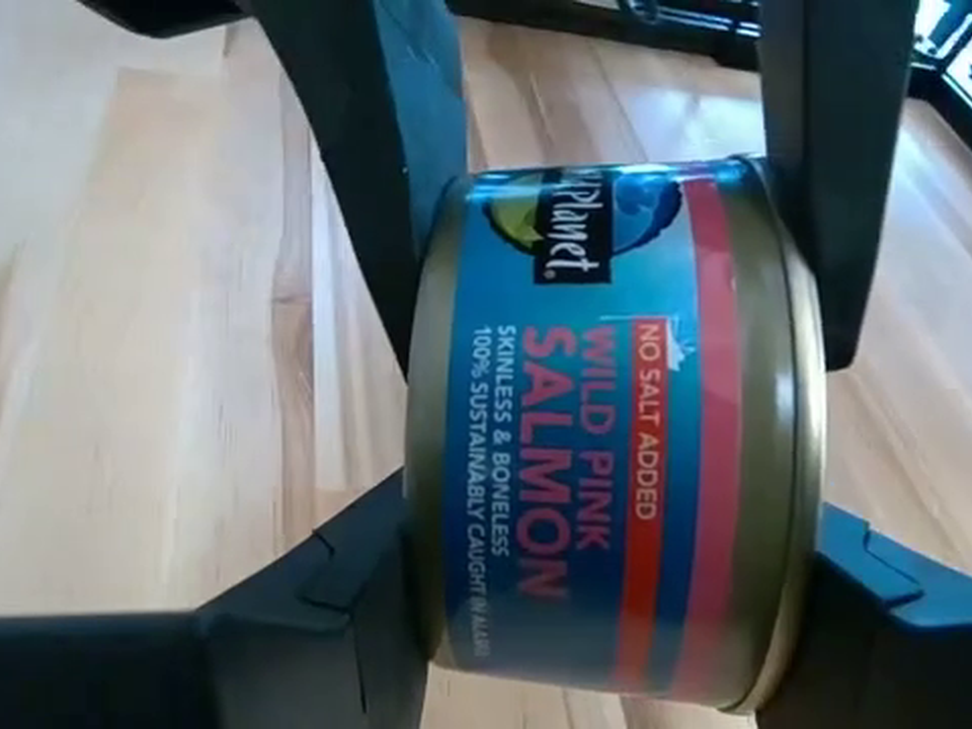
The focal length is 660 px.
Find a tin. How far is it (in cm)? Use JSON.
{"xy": [616, 375], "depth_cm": 7.1}
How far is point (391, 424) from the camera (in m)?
0.23
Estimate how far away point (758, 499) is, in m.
0.07
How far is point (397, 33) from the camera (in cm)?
7.5
